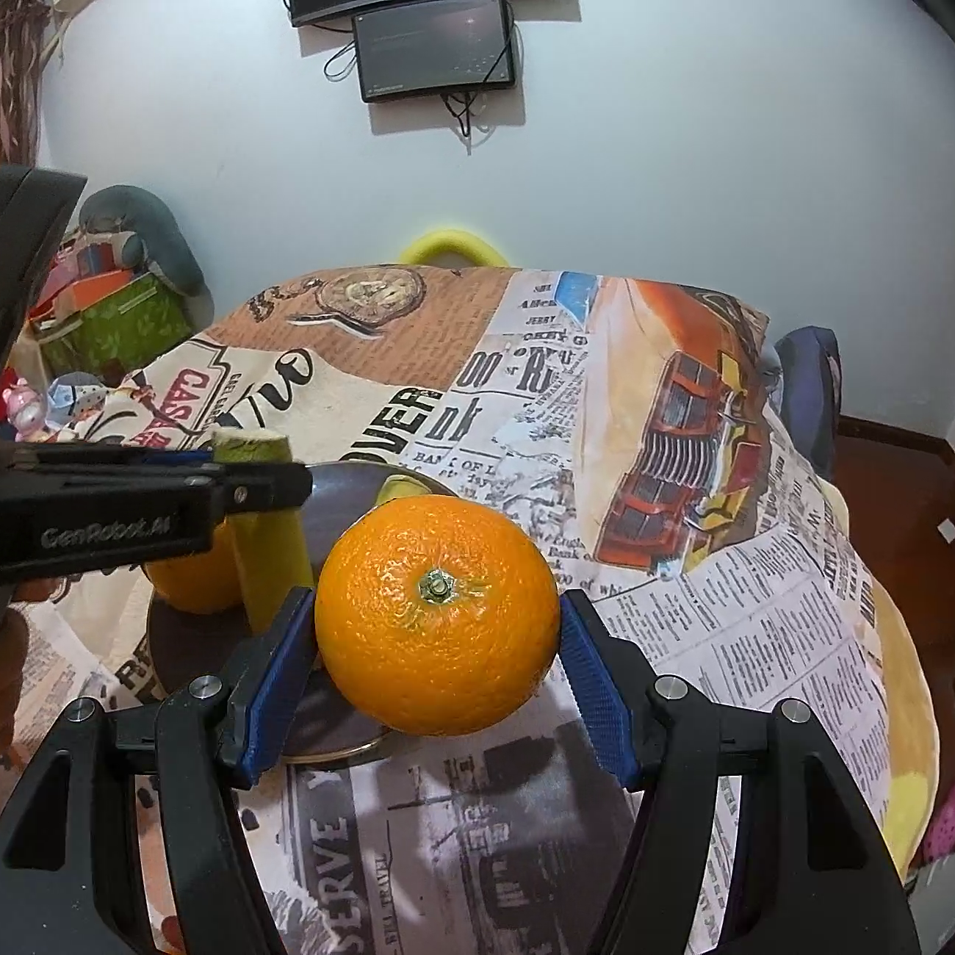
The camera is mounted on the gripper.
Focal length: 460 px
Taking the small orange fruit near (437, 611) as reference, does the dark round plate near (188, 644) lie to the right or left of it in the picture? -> left
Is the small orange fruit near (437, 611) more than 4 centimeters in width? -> yes
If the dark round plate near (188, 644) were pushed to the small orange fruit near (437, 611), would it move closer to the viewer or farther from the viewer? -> closer
